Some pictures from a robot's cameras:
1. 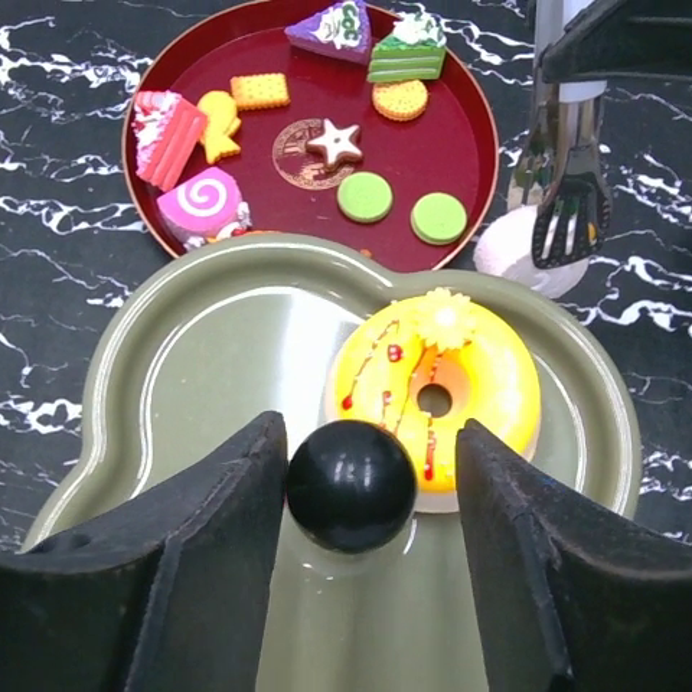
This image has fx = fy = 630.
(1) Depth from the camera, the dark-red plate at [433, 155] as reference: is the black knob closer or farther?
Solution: closer
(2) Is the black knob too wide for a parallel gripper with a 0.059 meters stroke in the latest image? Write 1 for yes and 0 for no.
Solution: 0
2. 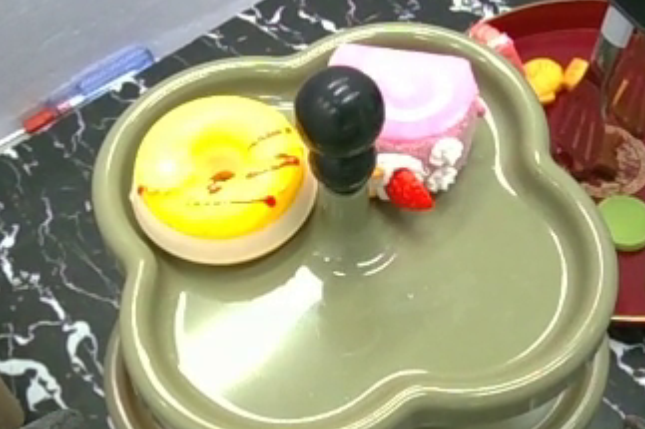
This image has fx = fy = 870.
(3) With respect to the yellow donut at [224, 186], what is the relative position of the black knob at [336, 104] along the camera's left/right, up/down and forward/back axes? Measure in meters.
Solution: 0.041 to the right / 0.018 up / 0.045 back
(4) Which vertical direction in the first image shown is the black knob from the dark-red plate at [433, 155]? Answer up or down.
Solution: down
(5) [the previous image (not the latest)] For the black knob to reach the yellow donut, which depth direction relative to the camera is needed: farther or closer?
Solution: farther
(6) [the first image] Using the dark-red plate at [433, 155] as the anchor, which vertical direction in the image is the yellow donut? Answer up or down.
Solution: down
